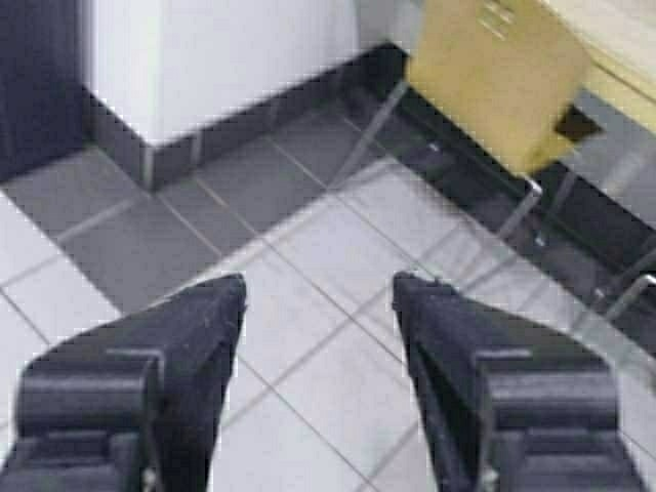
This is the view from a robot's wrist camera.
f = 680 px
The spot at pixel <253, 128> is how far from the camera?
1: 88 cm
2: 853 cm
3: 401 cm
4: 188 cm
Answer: 4
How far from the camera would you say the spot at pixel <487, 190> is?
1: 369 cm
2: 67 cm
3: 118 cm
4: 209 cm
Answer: 4
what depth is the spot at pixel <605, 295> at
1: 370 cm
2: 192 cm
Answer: 2
